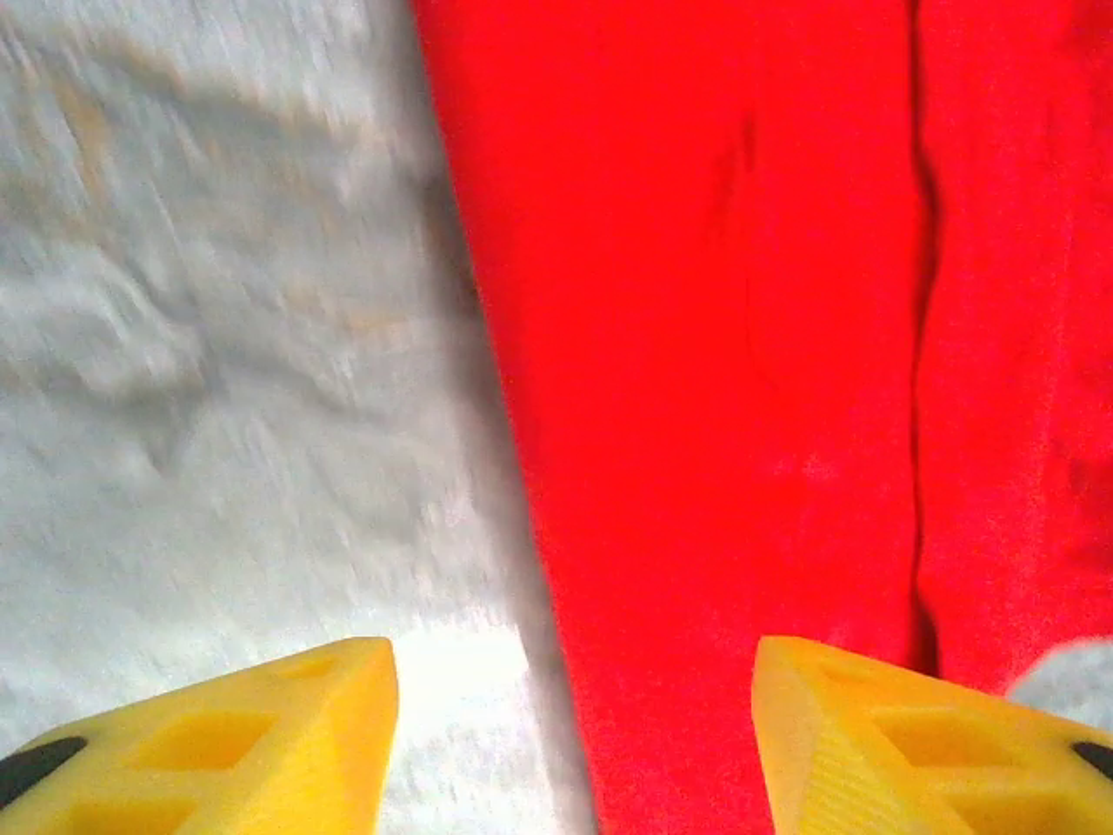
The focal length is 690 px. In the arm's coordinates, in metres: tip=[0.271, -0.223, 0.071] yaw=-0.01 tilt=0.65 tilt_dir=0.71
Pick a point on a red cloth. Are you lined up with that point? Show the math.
Red cloth: pixel (693, 195)
Where the gripper would land, going straight down: (441, 580)
Gap right in the picture ~ 0.059 m
Gap up in the picture ~ 0.085 m
Picture right, in the arm's axes = (cos(yaw), sin(yaw)) = (cos(-0.01), sin(-0.01)) = (1.000, -0.010)
Picture up, in the arm's axes = (-sin(yaw), cos(yaw)) = (0.010, 1.000)
Move = gap right * picture right + gap up * picture up = 0.059 * (1.000, -0.010) + 0.085 * (0.010, 1.000) = (0.060, 0.084) m
Target = tip + move = (0.271, -0.223) + (0.060, 0.084) = (0.331, -0.139) m
Distance to move = sqrt(0.060**2 + 0.084**2) = 0.103 m
Lined up (within 0.02 m)? 0.103 >= 0.02, so no
